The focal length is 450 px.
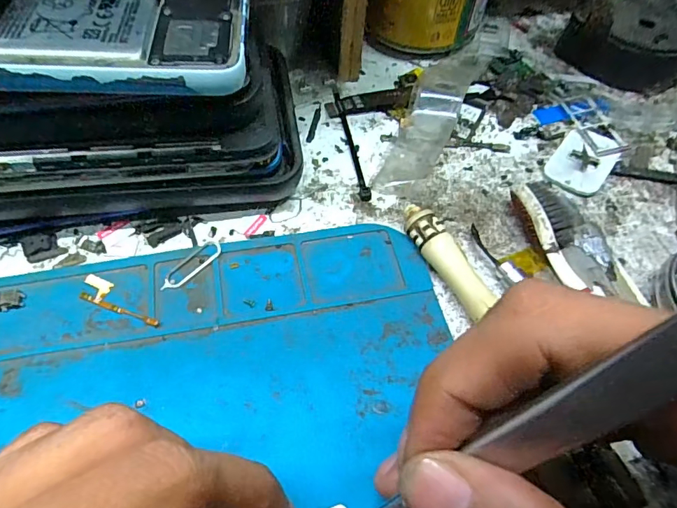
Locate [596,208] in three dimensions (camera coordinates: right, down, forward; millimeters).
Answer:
(109, -20, 198)

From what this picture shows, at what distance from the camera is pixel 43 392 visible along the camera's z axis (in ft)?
0.464

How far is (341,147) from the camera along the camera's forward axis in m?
0.209

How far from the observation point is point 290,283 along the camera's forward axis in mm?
167

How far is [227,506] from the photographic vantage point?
9.1 centimetres

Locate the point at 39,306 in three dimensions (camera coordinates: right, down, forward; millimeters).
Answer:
(-106, 18, 157)

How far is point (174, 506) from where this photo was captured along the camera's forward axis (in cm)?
7.9

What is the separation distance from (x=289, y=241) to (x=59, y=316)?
86mm

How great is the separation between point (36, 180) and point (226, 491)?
11.9 cm

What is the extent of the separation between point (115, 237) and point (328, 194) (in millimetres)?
87

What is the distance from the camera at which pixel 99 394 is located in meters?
0.142

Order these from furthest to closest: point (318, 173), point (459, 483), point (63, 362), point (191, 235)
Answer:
point (318, 173) > point (191, 235) > point (63, 362) > point (459, 483)

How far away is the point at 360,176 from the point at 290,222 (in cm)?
3.9

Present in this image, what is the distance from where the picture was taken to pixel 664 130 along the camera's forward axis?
22.7cm

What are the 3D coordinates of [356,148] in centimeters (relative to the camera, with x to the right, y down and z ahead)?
(0.8, -4.8, 20.7)

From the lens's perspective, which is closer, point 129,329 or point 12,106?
point 12,106

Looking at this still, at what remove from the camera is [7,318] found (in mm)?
153

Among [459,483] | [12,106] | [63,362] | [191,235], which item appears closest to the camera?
[459,483]

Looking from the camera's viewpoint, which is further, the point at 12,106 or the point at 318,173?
the point at 318,173

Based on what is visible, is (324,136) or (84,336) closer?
(84,336)

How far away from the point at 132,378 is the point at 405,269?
10.3 centimetres

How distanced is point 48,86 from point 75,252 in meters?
0.073

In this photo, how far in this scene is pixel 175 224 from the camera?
0.588ft
